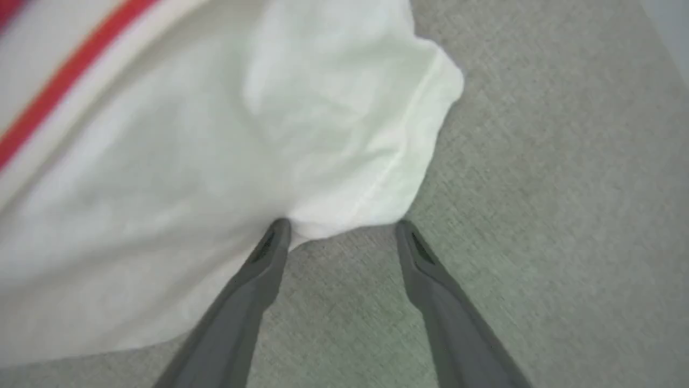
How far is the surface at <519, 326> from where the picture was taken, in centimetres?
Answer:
roughly 12.5 centimetres
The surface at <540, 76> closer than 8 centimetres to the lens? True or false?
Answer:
false
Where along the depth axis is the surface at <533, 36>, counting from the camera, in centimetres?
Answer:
roughly 12.3 centimetres
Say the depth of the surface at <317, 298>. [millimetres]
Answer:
roughly 108 millimetres
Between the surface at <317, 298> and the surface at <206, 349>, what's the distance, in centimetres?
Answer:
roughly 5.4 centimetres
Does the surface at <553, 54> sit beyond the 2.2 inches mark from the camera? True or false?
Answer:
true
